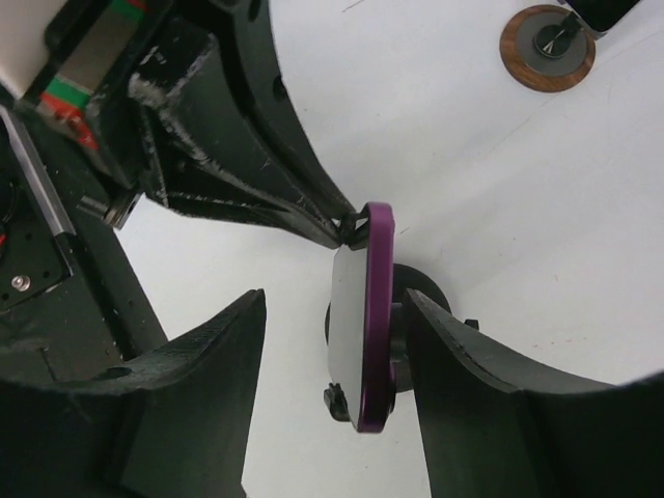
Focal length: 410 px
On the horizontal axis of the image, the gripper is positioned relative to the black round-based phone stand at pixel x=409, y=277 on the left.
the black round-based phone stand at pixel x=409, y=277 is the destination; in depth from the camera, the slim purple-edged phone at pixel x=363, y=296 goes farther
